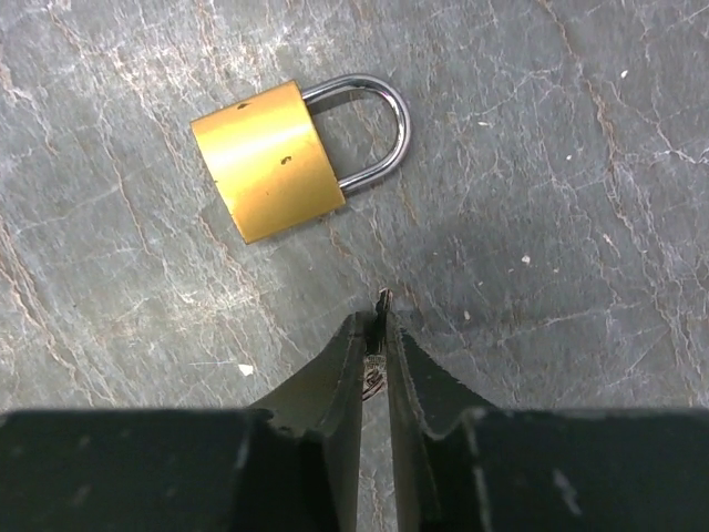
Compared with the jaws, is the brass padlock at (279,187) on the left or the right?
With respect to the fingers, the brass padlock at (279,187) is located on the left.

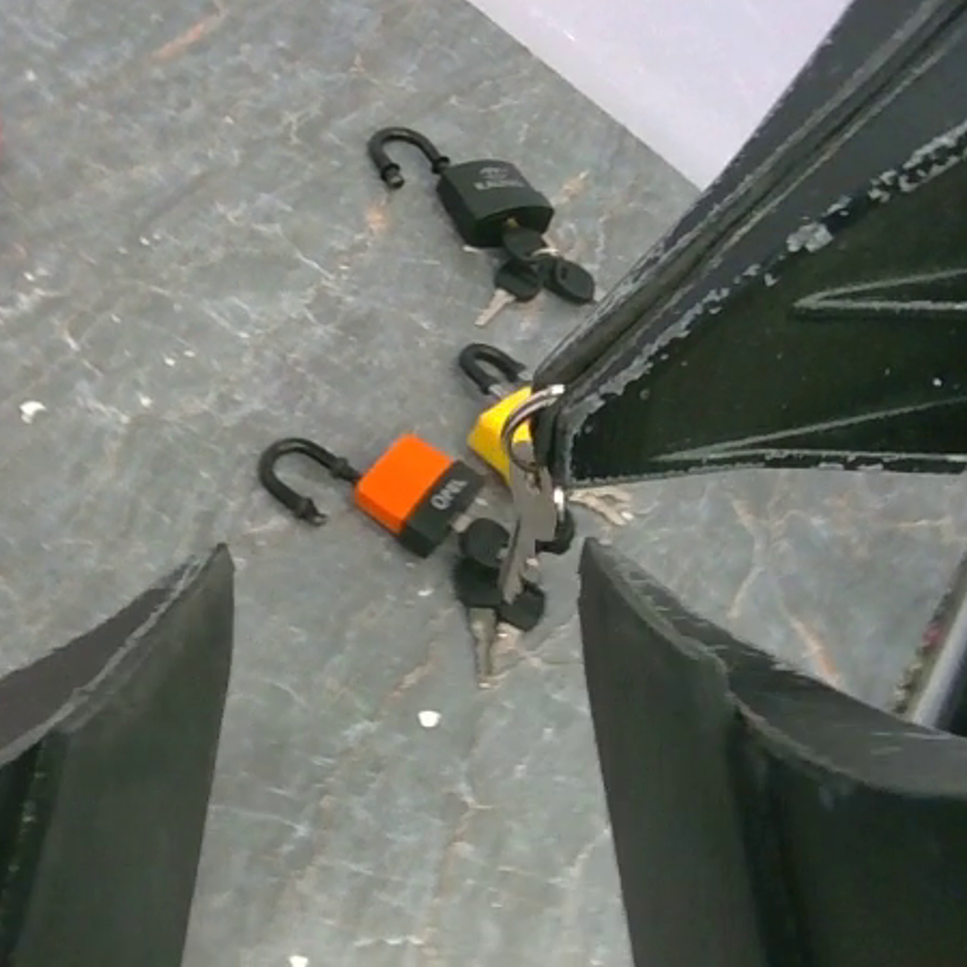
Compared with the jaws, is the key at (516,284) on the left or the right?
With respect to the fingers, the key at (516,284) is located on the right.

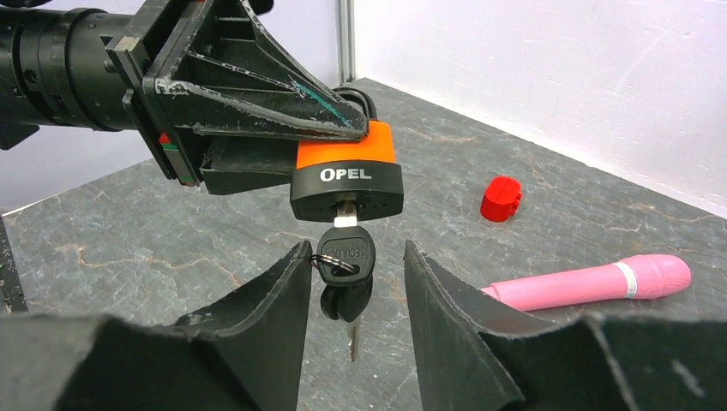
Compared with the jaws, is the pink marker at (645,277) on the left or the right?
With respect to the fingers, the pink marker at (645,277) is located on the right.

